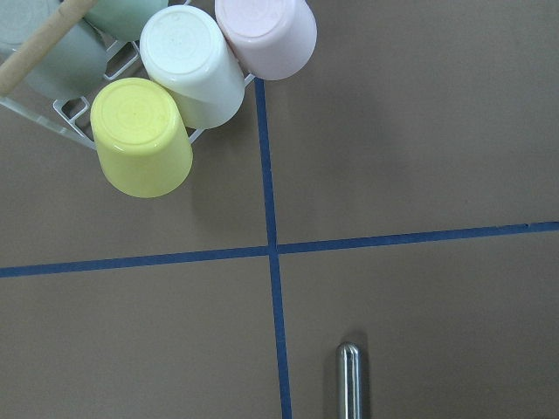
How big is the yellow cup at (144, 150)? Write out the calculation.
Physical size: about 9.4 cm
Opposite edges: (120, 79), (159, 195)
Size in the image = sqrt((159 - 120)^2 + (195 - 79)^2) = 122 px
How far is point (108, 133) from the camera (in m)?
0.267
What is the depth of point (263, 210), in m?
0.422
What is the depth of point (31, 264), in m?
0.419
